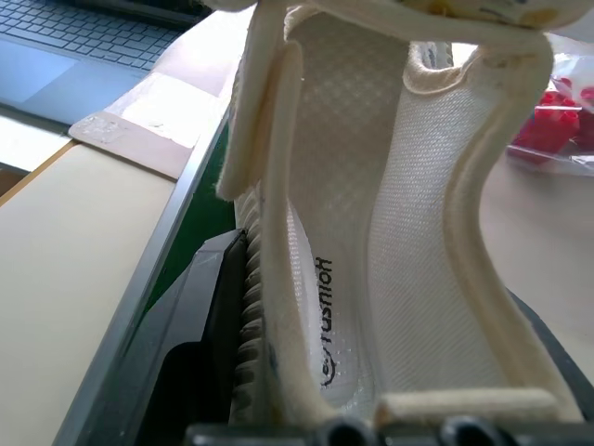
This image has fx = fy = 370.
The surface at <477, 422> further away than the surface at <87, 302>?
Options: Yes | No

No

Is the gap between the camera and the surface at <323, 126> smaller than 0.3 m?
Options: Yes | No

Yes

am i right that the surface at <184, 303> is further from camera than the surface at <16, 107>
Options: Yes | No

No

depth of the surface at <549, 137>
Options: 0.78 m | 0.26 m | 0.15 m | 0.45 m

0.26 m

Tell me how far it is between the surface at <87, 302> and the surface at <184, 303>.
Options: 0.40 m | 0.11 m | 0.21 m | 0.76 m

0.11 m

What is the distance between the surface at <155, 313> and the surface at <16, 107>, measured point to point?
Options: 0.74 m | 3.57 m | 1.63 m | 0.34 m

0.34 m

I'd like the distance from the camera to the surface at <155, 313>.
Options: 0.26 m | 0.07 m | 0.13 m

0.07 m

